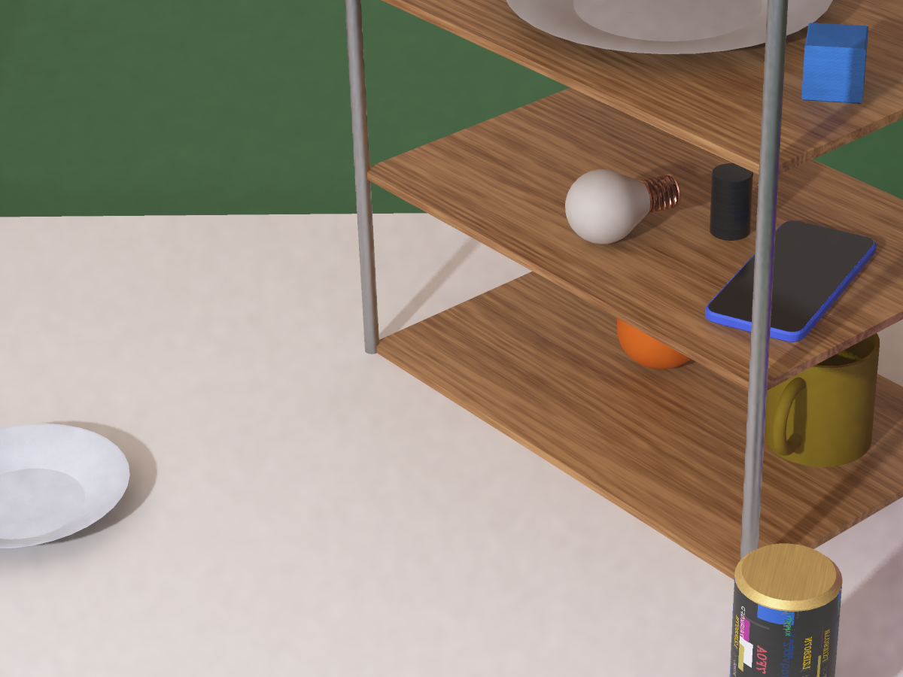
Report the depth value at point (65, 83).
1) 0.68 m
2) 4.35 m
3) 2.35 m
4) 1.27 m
2
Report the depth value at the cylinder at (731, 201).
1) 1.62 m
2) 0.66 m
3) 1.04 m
1
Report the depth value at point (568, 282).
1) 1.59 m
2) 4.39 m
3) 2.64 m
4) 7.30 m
1
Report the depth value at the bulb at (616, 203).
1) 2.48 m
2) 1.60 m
2
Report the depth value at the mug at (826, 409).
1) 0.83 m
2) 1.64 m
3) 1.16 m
2
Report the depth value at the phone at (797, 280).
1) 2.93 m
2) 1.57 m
2
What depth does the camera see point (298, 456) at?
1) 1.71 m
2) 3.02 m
1
